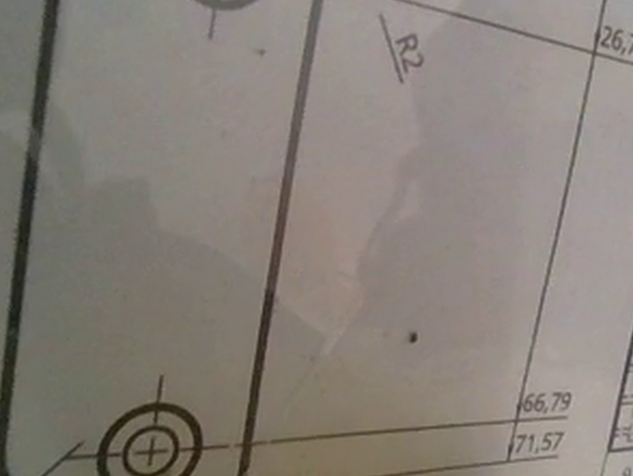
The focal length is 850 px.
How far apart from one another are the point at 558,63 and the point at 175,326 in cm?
4.5

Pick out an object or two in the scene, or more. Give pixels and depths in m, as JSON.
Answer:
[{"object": "printed sheet", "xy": [306, 151], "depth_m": 0.074}]

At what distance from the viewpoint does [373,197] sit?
0.256 feet

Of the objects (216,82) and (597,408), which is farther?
(597,408)

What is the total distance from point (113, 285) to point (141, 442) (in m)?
0.014

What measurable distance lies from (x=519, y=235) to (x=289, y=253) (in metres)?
0.026

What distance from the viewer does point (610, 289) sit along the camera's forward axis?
3.71 inches

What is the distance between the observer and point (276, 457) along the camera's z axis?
0.262 feet

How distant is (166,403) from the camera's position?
7.4 cm

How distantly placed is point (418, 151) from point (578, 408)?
1.54 inches

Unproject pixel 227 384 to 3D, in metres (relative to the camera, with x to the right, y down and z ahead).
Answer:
(-0.008, 0.013, 0.076)

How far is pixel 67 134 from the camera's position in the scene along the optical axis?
2.59 inches

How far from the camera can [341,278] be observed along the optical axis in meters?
0.078

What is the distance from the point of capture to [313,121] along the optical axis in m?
0.074

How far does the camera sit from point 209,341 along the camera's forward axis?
0.244 ft

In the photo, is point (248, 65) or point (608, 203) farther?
point (608, 203)

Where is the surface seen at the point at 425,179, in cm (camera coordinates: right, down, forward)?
(1.0, -0.6, 8.0)
